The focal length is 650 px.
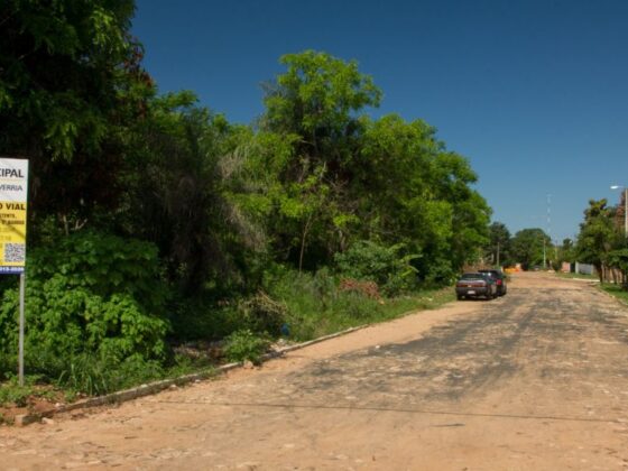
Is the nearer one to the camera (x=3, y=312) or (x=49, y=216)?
(x=3, y=312)

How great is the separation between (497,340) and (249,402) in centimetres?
913

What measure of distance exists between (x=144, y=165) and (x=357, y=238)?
16.4 metres

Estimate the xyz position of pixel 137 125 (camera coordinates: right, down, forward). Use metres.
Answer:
(-4.07, -2.55, 15.30)

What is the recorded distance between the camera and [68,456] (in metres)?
6.42

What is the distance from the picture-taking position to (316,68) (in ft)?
95.3

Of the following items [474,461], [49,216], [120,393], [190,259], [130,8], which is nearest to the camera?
[474,461]

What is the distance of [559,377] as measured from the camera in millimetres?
10857

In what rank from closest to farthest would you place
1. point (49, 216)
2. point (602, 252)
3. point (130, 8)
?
point (130, 8), point (49, 216), point (602, 252)

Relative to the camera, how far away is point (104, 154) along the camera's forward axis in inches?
516

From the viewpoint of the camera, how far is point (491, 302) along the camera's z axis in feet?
111

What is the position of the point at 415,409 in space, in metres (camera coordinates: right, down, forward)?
(1.31, 2.25, 8.38)

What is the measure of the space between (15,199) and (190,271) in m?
9.14

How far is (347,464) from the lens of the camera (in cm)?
607

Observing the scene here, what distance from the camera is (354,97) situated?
96.7 ft

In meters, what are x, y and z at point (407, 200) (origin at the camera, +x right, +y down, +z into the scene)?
(5.11, -1.92, 35.43)

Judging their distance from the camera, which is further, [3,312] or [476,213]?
[476,213]

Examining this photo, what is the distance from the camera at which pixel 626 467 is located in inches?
232

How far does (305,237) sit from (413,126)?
7.71 m

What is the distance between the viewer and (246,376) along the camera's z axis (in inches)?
444

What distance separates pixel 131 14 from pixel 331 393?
769 cm

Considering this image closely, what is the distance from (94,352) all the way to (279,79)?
21258 millimetres
